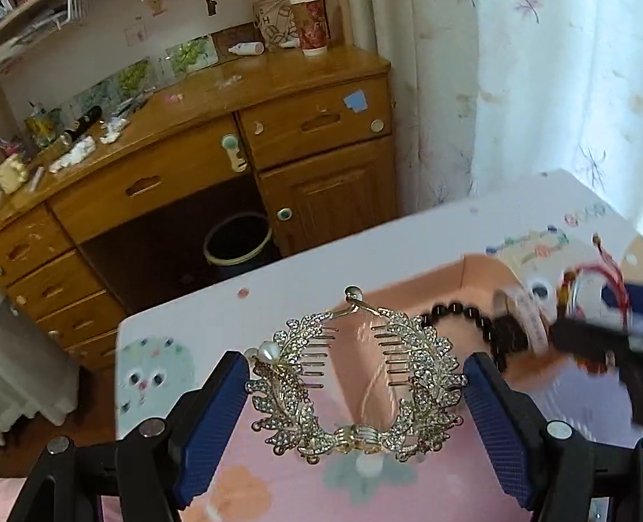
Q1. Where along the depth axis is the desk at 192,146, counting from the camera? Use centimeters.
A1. about 69 cm

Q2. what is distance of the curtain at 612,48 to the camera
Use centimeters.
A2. about 25 cm

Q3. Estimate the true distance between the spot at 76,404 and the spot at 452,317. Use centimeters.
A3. about 131 cm

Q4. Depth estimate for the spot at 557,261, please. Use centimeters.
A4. about 34 cm

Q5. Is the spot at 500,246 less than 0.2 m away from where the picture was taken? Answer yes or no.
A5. no

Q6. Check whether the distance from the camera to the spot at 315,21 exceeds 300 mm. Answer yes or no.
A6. yes

